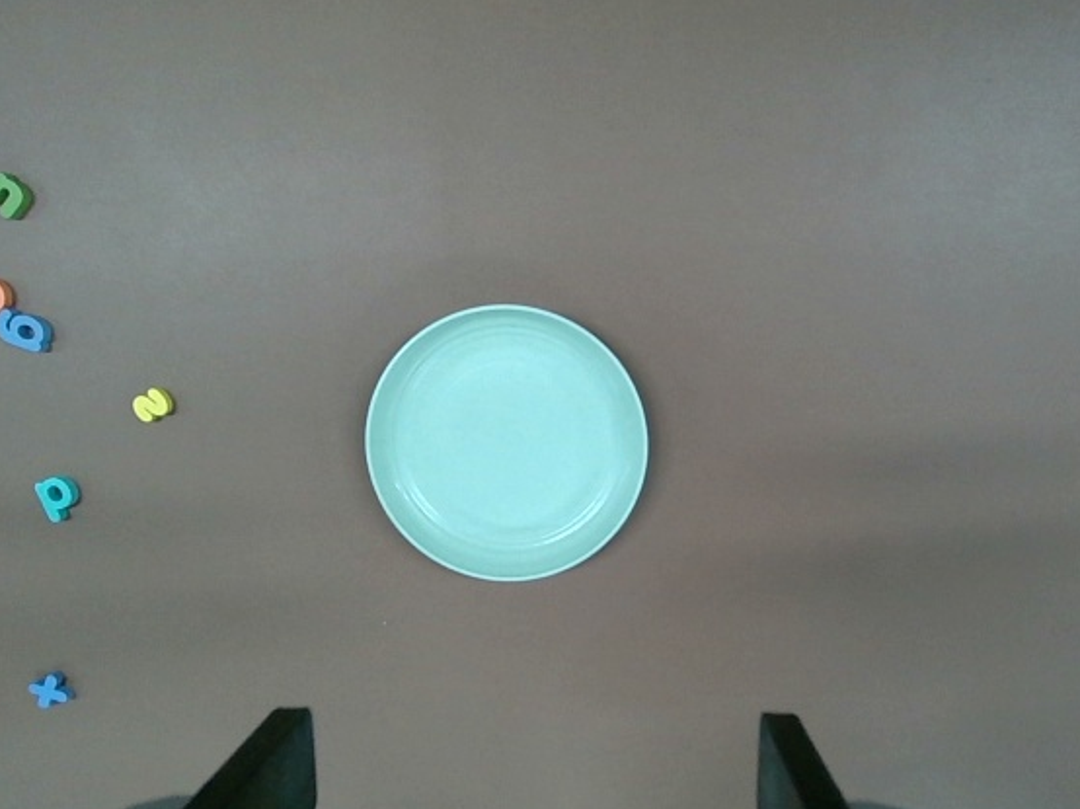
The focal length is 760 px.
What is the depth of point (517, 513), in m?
0.564
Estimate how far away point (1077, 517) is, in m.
0.573
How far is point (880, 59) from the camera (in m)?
0.503
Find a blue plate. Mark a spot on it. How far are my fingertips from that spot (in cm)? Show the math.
Where the fingertips would meet: pixel (544, 729), depth ~ 16.4 cm
Blue plate: pixel (503, 433), depth ~ 55.0 cm
Ahead = object depth - fingertip depth = 55.0 - 16.4 = 38.6 cm
Right of the fingertips ~ -5.5 cm
Down from the fingertips ~ -7.5 cm
Total distance = sqrt(ahead**2 + right**2 + down**2) = sqrt(38.6**2 + (-5.5)**2 + (-7.5)**2) = 39.7 cm
